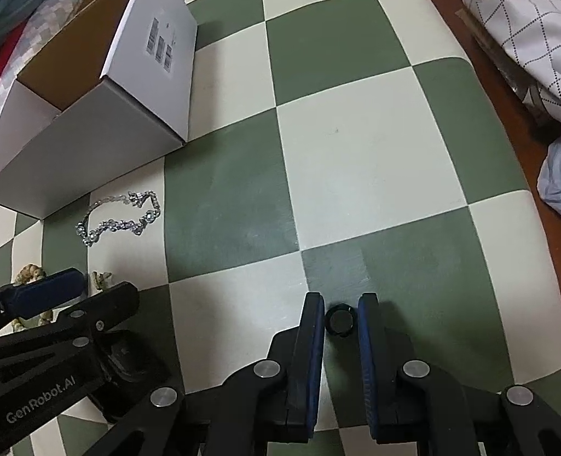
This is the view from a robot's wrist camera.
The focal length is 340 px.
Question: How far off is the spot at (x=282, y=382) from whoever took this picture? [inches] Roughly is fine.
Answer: approx. 3 in

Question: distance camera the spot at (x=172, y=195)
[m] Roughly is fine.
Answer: approx. 0.19 m

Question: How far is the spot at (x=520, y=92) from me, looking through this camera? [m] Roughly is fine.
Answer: approx. 0.44 m

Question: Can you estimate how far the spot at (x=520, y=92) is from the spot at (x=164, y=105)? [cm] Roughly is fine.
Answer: approx. 57 cm

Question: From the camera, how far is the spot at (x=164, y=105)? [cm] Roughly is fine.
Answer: approx. 17 cm

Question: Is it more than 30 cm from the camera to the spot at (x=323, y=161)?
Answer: no

